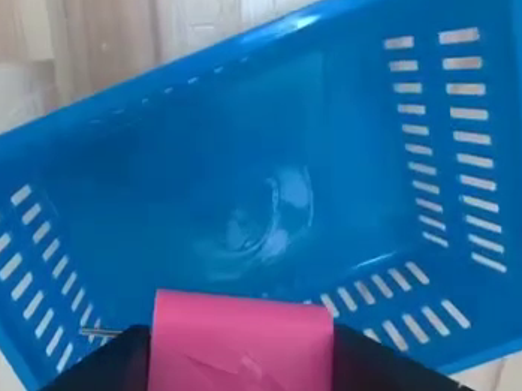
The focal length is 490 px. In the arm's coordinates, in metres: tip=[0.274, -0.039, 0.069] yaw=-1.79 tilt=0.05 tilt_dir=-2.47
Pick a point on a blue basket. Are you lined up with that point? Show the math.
Blue basket: pixel (430, 301)
Where the gripper would land: (239, 341)
Gap right in the picture ≈ 0.075 m
Gap up in the picture ≈ -0.020 m (as if seen from straight overhead; perspective puts the point's pixel above the landing spot)
Picture right, in the arm's axes = (cos(yaw), sin(yaw)) = (cos(-1.79), sin(-1.79)) = (-0.217, -0.976)
Picture up, in the arm's axes = (-sin(yaw), cos(yaw)) = (0.976, -0.217)
Move = gap right × picture right + gap up × picture up = 0.075 × (-0.217, -0.976) + (-0.020) × (0.976, -0.217) = (-0.036, -0.069) m
New position = tip + move = (0.274, -0.039) + (-0.036, -0.069) = (0.238, -0.108) m
Distance to move = √((-0.036)² + (-0.069)²) = 0.078 m
Lined up (within 0.02 m)? 0.078 ≥ 0.02, so no
